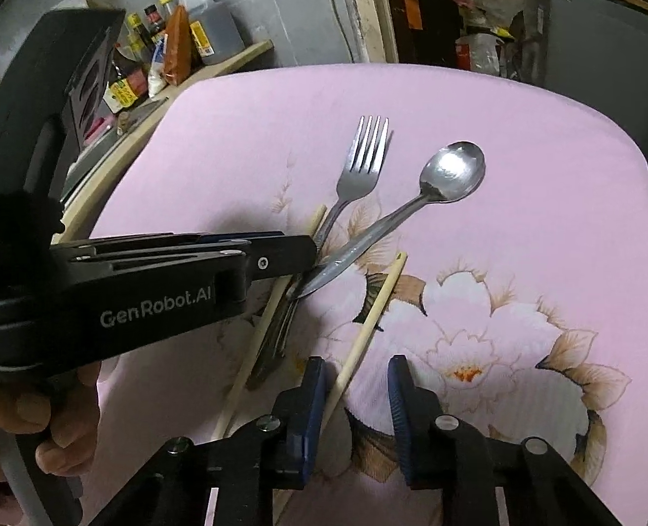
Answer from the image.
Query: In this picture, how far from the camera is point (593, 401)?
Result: Depth: 7.5 centimeters.
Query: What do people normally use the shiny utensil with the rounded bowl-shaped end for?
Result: It is normally used for scooping, stirring or eating food.
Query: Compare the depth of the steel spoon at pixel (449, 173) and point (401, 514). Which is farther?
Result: The steel spoon at pixel (449, 173) is further away.
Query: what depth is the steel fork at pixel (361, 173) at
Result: Looks like 18.7 centimeters.
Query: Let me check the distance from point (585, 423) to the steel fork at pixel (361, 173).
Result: Estimated: 18.2 centimeters.
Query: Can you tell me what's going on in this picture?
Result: Black grippers, one of them with a hand beside it, are over a pink floral surface where a metal fork, a spoon and a pair of chopstick-like sticks are lying, with bottles on a shelf in the background.
